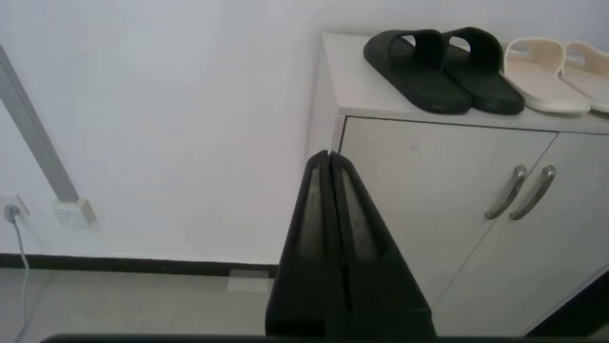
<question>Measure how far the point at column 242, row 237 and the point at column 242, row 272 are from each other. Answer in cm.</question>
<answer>12 cm</answer>
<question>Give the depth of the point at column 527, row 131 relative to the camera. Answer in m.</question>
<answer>0.26 m</answer>
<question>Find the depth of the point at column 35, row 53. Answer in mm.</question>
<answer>415 mm</answer>
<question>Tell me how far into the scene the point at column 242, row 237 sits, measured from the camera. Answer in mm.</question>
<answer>653 mm</answer>
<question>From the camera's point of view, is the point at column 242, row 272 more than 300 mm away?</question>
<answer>Yes</answer>
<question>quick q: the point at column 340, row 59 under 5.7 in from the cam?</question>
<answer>No</answer>
